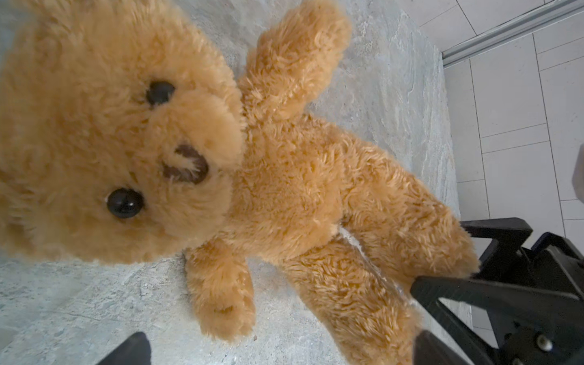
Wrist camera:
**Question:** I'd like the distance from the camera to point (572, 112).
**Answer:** 598 mm

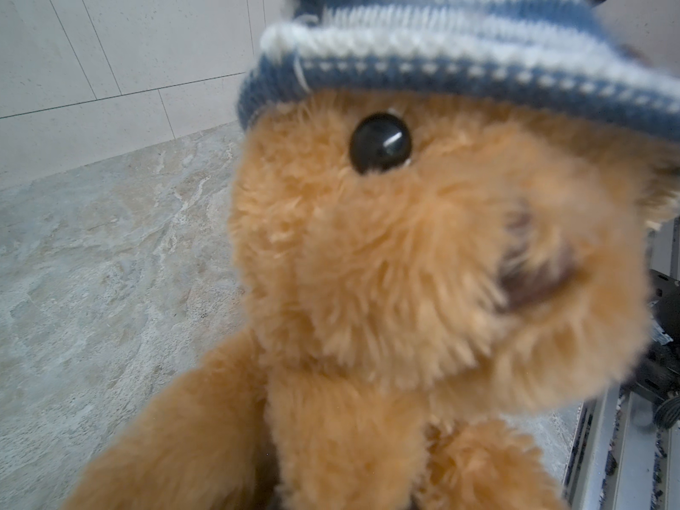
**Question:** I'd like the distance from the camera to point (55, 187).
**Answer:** 431 mm

